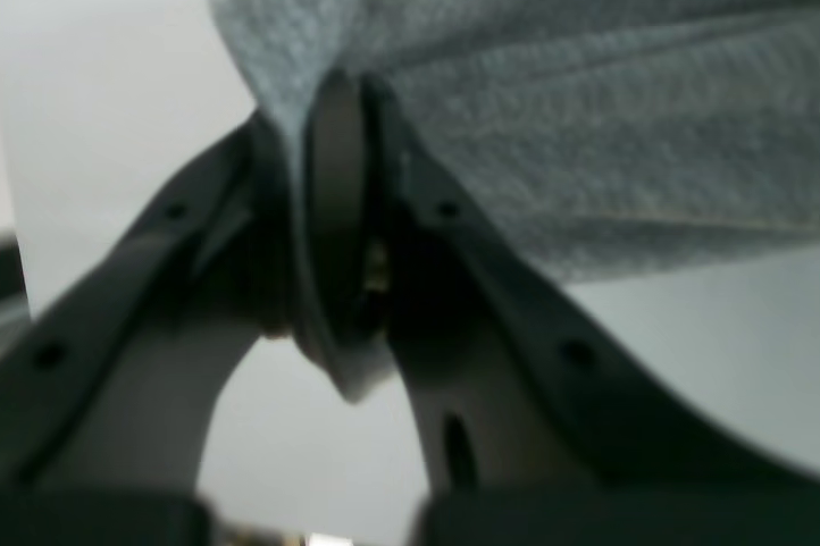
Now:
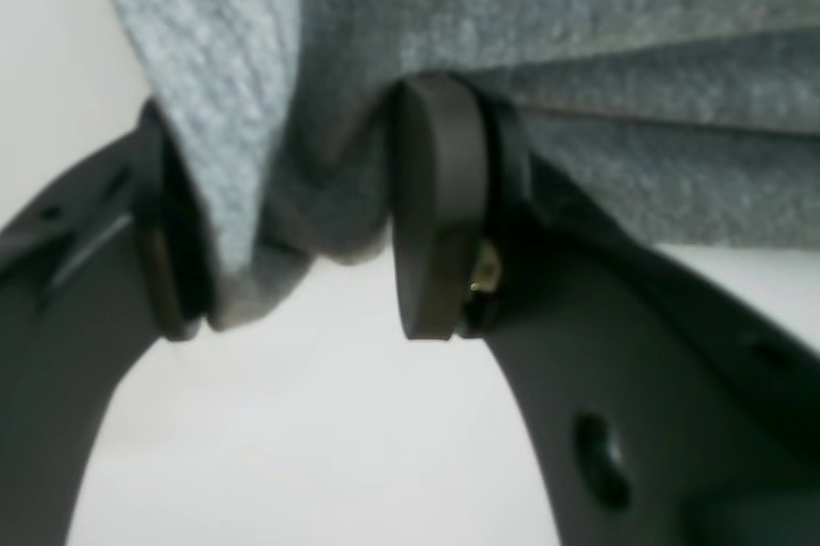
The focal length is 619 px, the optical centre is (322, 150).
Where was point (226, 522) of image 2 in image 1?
[332, 482]
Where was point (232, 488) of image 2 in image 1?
[337, 462]
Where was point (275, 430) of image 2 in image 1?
[361, 432]
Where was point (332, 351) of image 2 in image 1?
[391, 393]
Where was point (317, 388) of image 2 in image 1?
[383, 412]
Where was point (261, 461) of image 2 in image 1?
[353, 448]
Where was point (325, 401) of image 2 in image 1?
[386, 420]
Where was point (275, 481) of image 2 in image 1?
[359, 462]
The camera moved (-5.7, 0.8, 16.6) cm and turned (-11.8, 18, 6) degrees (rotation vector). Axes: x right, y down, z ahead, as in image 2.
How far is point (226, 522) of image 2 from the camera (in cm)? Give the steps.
Same point in image 1: (332, 482)
Lens distortion: small
Corrected for the turn = (332, 482) rotated by (11.8, -18, -6) degrees = (167, 348)
Parallax in y = 348 - 522 = -174 px
Pixels from centre = 348 - 150 = 198 px
Depth = (focal length * move down - pixels from centre * move ahead) / parallax = (619 * 0.8 - 198 * 16.6) / (-174) = (495.2 - 3286.8) / (-174) = -2791.6 / (-174) = 16.0 cm
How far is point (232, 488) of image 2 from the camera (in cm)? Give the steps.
Same point in image 1: (337, 462)
Lens distortion: small
Corrected for the turn = (337, 462) rotated by (11.8, -18, -6) degrees = (169, 329)
Parallax in y = 329 - 488 = -159 px
Pixels from centre = 329 - 150 = 179 px
Depth = (focal length * move down - pixels from centre * move ahead) / parallax = (619 * 0.8 - 179 * 16.6) / (-159) = (495.2 - 2971.4) / (-159) = -2476.2 / (-159) = 15.6 cm
